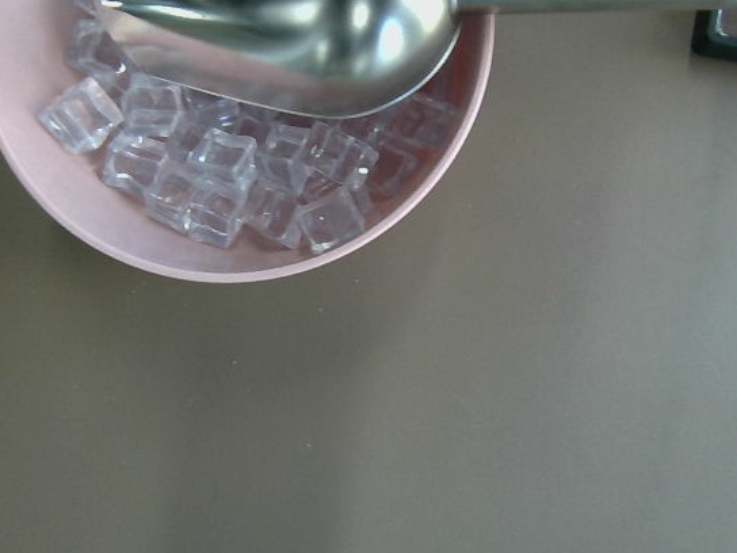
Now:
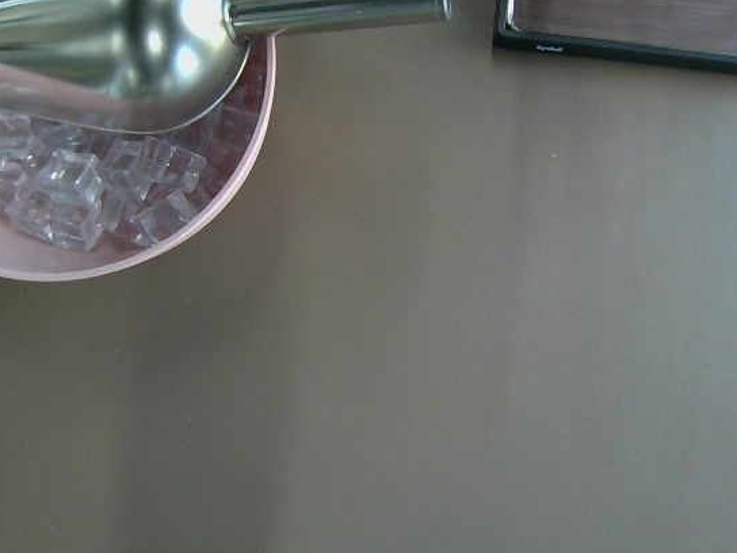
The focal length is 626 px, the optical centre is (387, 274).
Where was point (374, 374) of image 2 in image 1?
[526, 417]
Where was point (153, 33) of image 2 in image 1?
[361, 0]
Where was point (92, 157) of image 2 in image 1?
[252, 142]
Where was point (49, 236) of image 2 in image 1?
[185, 226]
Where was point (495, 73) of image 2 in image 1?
[691, 84]
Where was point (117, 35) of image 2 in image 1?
[317, 1]
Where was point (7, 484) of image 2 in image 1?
[100, 502]
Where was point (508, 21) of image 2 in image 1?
[717, 24]
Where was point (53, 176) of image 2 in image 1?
[202, 159]
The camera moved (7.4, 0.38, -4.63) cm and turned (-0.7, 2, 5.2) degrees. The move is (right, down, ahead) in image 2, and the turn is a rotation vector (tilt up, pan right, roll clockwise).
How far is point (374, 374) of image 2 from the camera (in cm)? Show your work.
Match in image 1: (526, 417)
Lens distortion: small
With the camera's turn undone = (526, 417) rotated by (0.7, -2, -5.2) degrees = (515, 396)
Disparity in x = 515 - 374 = 141 px
Pixels from centre = 515 - 387 = 128 px
Depth = (focal length · move right - pixels from centre · move ahead) / disparity = (626 · 7.4 - 128 · (-4.63)) / 141 = (4632.4 - (-592.64)) / 141 = 5225.04 / 141 = 37.1 cm
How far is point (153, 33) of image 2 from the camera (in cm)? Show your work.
Match in image 1: (361, 0)
Lens distortion: small
With the camera's turn undone = (361, 0) rotated by (0.7, -2, -5.2) degrees = (314, -5)
Disparity in x = 314 - 153 = 161 px
Pixels from centre = 314 - 387 = -73 px
Depth = (focal length · move right - pixels from centre · move ahead) / disparity = (626 · 7.4 - (-73) · (-4.63)) / 161 = (4632.4 - 337.99) / 161 = 4294.41 / 161 = 26.7 cm
